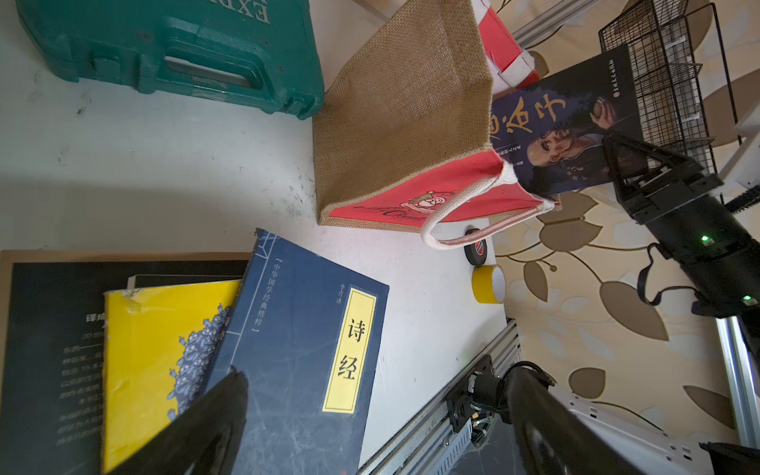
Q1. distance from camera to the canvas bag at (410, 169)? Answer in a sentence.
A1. From where the picture was taken, the canvas bag at (410, 169) is about 27.1 cm away.

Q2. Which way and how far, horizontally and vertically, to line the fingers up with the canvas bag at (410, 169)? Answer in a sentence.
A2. The planar move that aligns the end effector with the canvas bag at (410, 169) is 3.2 cm right and 2.3 cm up.

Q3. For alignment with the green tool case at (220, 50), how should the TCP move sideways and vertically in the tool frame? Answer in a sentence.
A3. Getting the TCP in line with the green tool case at (220, 50) takes 16.1 cm left and 12.5 cm up.

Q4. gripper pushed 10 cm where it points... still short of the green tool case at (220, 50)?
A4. yep

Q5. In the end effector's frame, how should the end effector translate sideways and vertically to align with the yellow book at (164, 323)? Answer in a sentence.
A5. In gripper coordinates, pointing the fingers straight at the yellow book at (164, 323) calls for a shift of 12.2 cm left and 2.1 cm down.

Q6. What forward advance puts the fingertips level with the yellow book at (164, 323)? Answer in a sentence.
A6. Ignoring sideways offset, the yellow book at (164, 323) is ahead of the fingertips along the approach axis by 5.1 cm.

